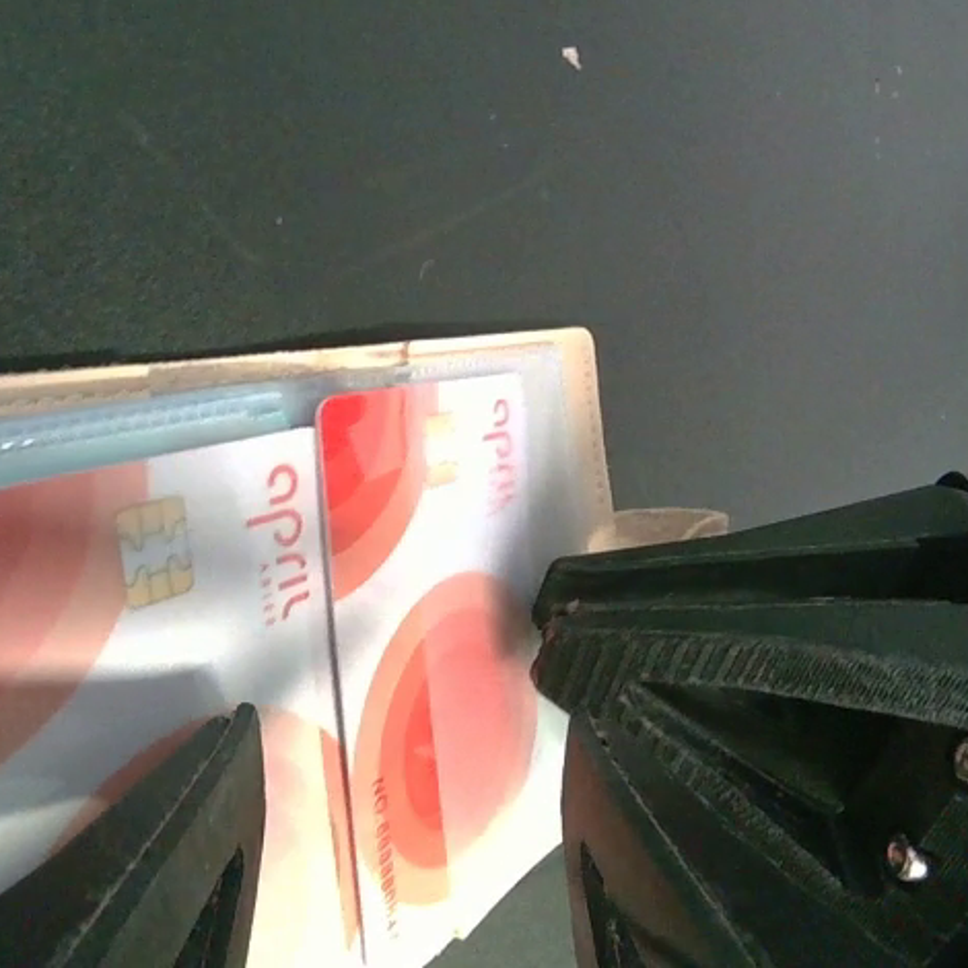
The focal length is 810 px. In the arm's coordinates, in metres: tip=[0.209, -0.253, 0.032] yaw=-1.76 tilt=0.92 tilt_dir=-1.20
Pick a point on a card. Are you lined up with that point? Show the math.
Card: pixel (79, 616)
Going straight down, the gripper lands at: (312, 724)
Offset right in the picture ≈ -0.033 m
Offset up in the picture ≈ 0.019 m
Picture right, in the arm's axes = (cos(yaw), sin(yaw)) = (cos(-1.76), sin(-1.76)) = (-0.188, -0.982)
Picture up, in the arm's axes = (-sin(yaw), cos(yaw)) = (0.982, -0.188)
Move = offset right × picture right + offset up × picture up = -0.033 × (-0.188, -0.982) + 0.019 × (0.982, -0.188) = (0.025, 0.029) m
Target = tip + move = (0.209, -0.253) + (0.025, 0.029) = (0.234, -0.224) m
Distance to move = √(0.025² + 0.029²) = 0.038 m
Lined up (within 0.02 m)? 0.038 ≥ 0.02, so no
